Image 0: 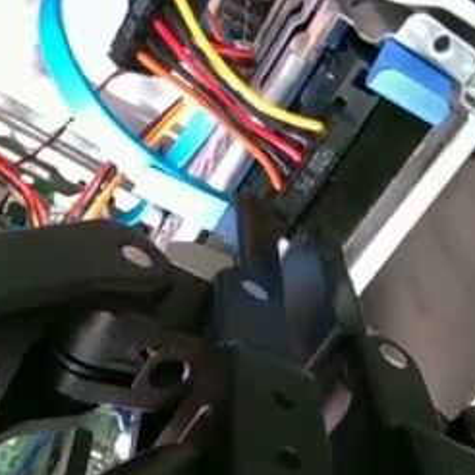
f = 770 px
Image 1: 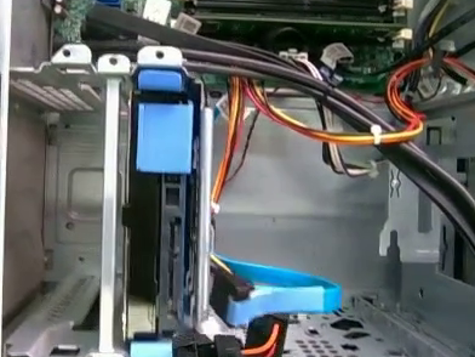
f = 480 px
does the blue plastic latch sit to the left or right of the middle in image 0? right
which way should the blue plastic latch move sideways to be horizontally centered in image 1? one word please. right
